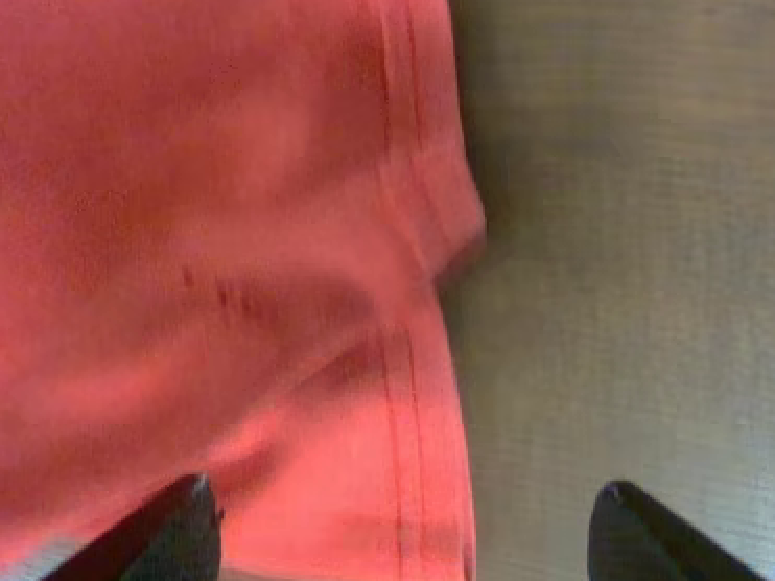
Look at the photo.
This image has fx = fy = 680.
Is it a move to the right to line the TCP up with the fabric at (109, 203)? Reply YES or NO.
NO
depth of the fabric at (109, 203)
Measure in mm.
Roughly 165 mm
